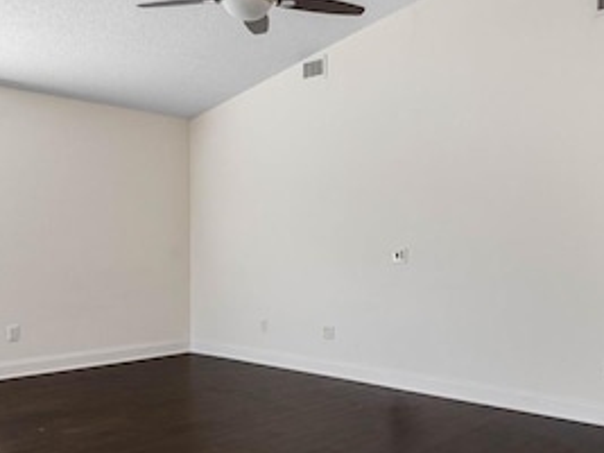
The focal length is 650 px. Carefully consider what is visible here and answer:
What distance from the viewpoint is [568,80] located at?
4.35 meters

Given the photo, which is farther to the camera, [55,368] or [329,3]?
[55,368]

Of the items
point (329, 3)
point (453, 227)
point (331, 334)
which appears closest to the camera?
point (329, 3)

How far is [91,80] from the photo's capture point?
611 centimetres

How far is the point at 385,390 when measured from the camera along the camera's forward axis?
529cm

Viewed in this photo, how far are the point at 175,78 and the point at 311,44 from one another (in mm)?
1336

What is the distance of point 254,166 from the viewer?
6.73m

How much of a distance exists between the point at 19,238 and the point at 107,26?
2.30 meters

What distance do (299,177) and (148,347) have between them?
2.57m

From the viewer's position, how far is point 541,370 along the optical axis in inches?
175

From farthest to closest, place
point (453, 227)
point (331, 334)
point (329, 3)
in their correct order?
point (331, 334) > point (453, 227) > point (329, 3)

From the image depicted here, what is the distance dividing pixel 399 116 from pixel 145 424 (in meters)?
3.08

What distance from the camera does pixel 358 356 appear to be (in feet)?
18.7

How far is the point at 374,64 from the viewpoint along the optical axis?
5.56 metres

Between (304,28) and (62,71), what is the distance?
2.15 m

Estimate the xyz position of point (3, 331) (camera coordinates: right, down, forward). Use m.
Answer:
(-2.69, 0.96, 6.06)

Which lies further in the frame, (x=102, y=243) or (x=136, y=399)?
(x=102, y=243)

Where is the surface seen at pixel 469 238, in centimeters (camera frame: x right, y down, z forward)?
(129, 10, 488)

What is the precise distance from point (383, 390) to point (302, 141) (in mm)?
2442

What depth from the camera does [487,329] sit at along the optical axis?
15.7 ft

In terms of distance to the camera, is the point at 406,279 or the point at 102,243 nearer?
the point at 406,279

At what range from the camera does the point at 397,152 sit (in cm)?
541

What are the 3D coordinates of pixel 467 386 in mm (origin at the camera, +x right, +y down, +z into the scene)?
(1278, 1227, 4872)
